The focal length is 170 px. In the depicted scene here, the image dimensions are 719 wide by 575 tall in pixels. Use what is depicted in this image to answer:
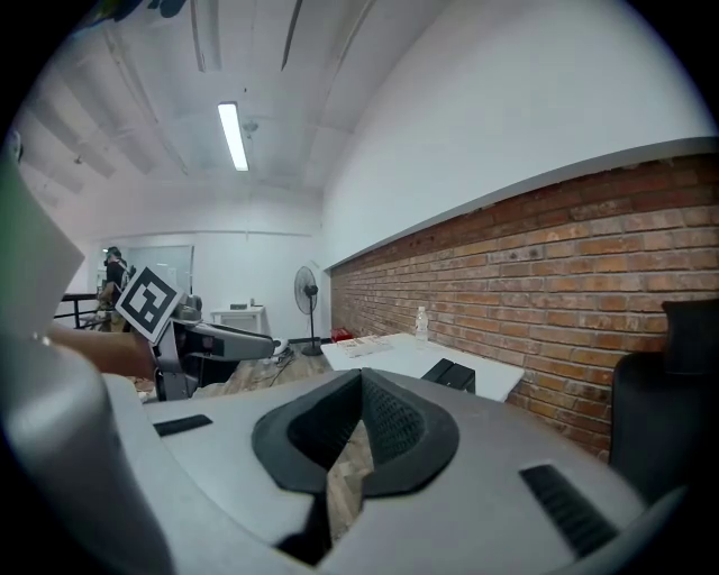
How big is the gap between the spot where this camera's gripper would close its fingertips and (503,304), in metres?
0.763

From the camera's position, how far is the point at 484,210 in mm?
642

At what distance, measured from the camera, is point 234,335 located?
0.166 metres

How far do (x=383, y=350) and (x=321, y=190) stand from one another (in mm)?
3580

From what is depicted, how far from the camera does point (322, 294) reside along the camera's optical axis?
332.9cm

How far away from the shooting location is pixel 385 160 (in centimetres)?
112.3

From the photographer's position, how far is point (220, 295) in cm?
262.0

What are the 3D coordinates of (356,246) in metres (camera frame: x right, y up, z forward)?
(-0.045, 0.399, 1.668)

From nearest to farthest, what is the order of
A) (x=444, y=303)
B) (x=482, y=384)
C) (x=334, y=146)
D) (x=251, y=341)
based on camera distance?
(x=251, y=341)
(x=482, y=384)
(x=444, y=303)
(x=334, y=146)

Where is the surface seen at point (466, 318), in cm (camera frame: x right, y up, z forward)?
(51.7, -15.7, 74.7)

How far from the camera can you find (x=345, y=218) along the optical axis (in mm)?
1975

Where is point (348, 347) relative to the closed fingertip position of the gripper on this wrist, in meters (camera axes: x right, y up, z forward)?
(-0.056, -0.257, 0.723)

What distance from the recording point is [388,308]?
4.643ft

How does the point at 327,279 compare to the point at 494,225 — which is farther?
the point at 327,279

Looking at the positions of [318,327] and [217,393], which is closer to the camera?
[217,393]

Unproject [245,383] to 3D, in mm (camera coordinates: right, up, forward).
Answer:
(-1419, -1193, 1676)

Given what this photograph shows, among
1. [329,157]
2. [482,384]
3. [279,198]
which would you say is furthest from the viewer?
[279,198]

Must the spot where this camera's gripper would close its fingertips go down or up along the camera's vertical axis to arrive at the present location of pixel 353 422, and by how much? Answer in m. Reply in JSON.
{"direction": "down", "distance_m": 0.033}

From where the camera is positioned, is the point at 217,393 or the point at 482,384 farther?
the point at 217,393

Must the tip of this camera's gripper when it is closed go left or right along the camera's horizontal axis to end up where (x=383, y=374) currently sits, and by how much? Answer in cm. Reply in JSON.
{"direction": "right", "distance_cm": 2.1}

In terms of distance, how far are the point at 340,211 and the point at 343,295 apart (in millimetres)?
1221

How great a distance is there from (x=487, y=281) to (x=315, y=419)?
0.834 meters

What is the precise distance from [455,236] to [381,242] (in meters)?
0.598

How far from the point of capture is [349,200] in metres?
1.836

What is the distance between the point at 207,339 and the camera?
0.146 metres

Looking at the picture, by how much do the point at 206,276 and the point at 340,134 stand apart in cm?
329.2

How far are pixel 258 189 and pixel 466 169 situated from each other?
3.694 meters
